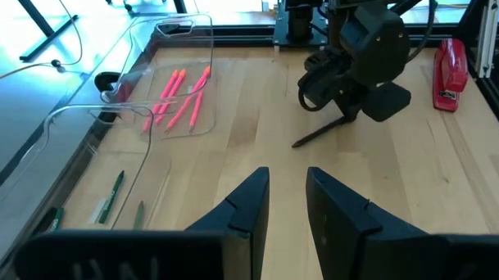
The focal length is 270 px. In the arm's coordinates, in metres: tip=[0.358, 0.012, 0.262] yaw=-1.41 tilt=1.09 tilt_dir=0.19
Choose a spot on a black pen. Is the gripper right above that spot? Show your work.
Black pen: pixel (322, 133)
Going straight down, the gripper lands: below the image
Gap right in the image ~ 0.075 m
Gap up in the image ~ 0.258 m
Image right, in the arm's axes = (cos(yaw), sin(yaw)) = (cos(-1.41), sin(-1.41)) = (0.160, -0.987)
Image up, in the arm's axes = (-sin(yaw), cos(yaw)) = (0.987, 0.160)
Move = gap right * image right + gap up * image up = 0.075 * (0.160, -0.987) + 0.258 * (0.987, 0.160) = (0.267, -0.033) m
Goal = tip + move = (0.358, 0.012) + (0.267, -0.033) = (0.625, -0.021) m
Length of the move = sqrt(0.267**2 + (-0.033)**2) = 0.269 m
Lined up (within 0.02 m)? 0.269 >= 0.02, so no
